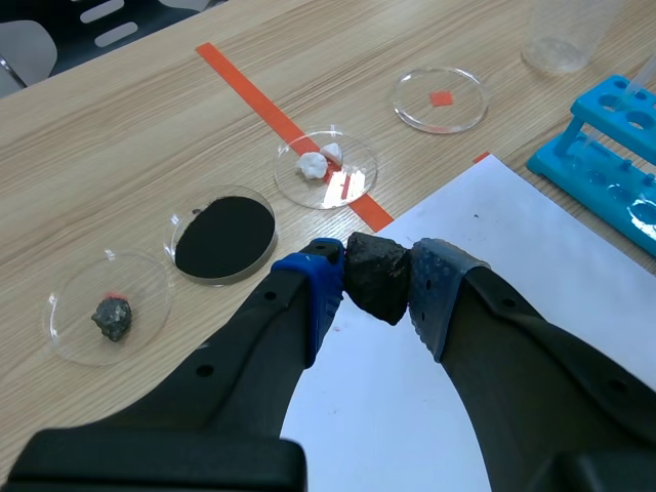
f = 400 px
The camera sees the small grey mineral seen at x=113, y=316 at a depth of 27.7 cm.
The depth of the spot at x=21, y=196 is 35.7 cm.
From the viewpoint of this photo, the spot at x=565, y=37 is 37.6 cm away.
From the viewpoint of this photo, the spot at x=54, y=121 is 40.4 cm away.
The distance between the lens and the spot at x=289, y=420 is 25.2 cm.
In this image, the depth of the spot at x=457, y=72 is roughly 41.3 cm.
